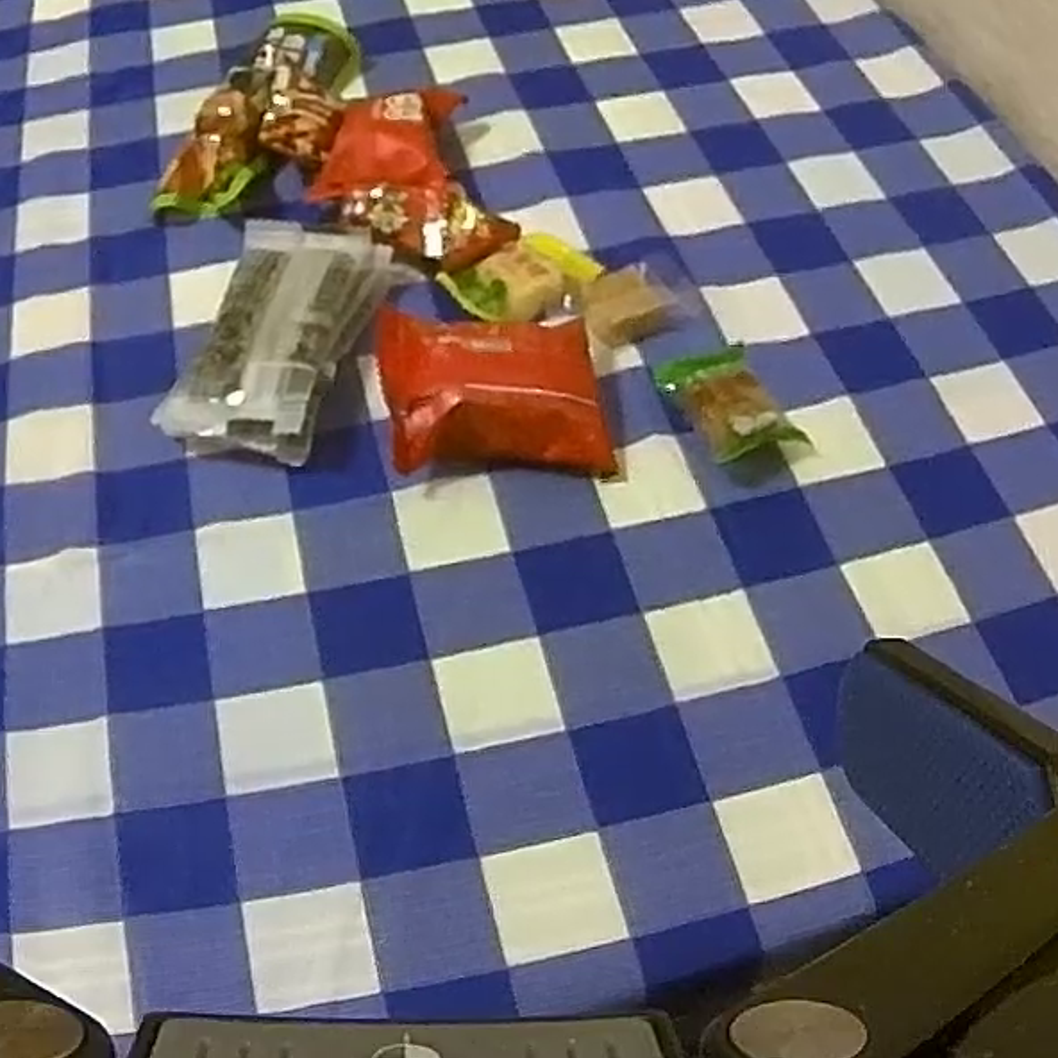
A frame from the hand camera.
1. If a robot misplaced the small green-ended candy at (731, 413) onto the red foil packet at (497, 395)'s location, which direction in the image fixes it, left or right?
right
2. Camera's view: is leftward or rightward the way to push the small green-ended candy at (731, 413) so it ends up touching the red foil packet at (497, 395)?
leftward
